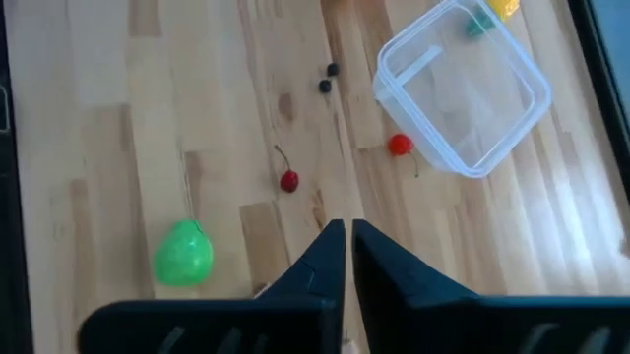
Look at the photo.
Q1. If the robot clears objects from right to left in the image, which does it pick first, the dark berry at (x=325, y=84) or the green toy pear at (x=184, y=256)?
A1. the dark berry

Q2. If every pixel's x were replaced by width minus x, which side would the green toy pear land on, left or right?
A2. right

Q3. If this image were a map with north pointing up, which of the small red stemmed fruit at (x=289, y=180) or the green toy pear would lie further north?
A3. the small red stemmed fruit

